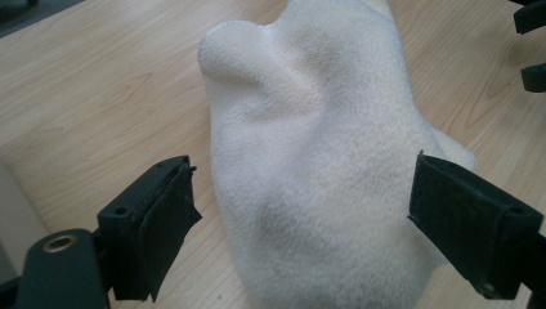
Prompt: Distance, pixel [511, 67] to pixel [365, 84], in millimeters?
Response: A string stretched from pixel [511, 67] to pixel [365, 84] would measure 244 mm.

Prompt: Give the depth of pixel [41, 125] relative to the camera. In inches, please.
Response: Seen from the camera, pixel [41, 125] lies at a depth of 10.4 in.

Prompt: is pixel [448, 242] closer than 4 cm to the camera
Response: No.

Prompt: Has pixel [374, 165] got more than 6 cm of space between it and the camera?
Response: Yes.

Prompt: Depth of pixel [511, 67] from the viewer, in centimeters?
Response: Pixel [511, 67] appears at a camera distance of 29.1 cm.

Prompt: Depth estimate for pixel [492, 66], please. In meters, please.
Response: In this image, the depth of pixel [492, 66] is roughly 0.293 m.

